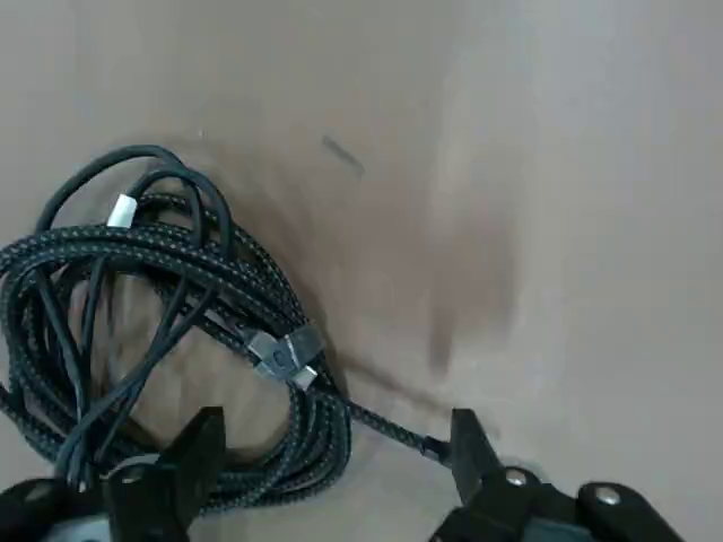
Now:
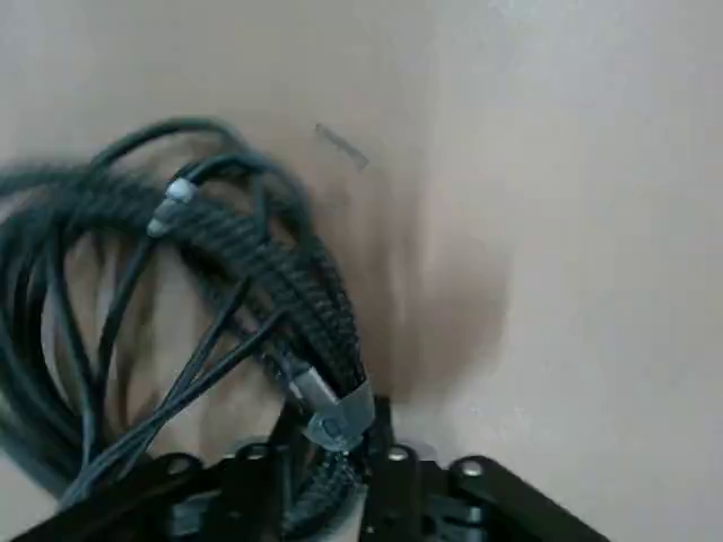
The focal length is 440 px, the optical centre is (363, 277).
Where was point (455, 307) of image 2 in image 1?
[434, 301]
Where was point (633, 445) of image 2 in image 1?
[579, 430]
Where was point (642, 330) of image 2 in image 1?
[592, 331]
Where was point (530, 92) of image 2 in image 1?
[507, 122]
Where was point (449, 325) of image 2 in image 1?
[427, 316]
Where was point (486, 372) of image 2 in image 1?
[457, 358]
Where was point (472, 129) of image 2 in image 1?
[457, 150]
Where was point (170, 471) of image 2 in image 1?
on the gripper
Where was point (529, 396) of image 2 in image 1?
[493, 382]
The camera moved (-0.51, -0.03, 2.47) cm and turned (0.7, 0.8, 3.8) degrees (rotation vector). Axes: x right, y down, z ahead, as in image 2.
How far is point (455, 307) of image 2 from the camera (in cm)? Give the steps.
In image 1: (434, 301)
Lens distortion: small
Without the rotation = (434, 301) rotated by (-0.7, -0.8, -3.8) degrees = (429, 302)
Parallax in x = 429 - 455 = -26 px
Pixels from centre = 429 - 363 = 66 px
Depth = (focal length × move right - pixels from centre × move ahead) / parallax = (440 × (-0.51) - 66 × 2.47) / (-26) = (-224.4 - 163.02) / (-26) = -387.42 / (-26) = 14.9 cm
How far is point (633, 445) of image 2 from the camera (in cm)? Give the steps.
In image 1: (579, 430)
Lens distortion: small
Without the rotation = (579, 430) rotated by (-0.7, -0.8, -3.8) degrees = (582, 421)
Parallax in x = 582 - 633 = -51 px
Pixels from centre = 582 - 363 = 219 px
Depth = (focal length × move right - pixels from centre × move ahead) / parallax = (440 × (-0.51) - 219 × 2.47) / (-51) = (-224.4 - 540.93) / (-51) = -765.33 / (-51) = 15.0 cm
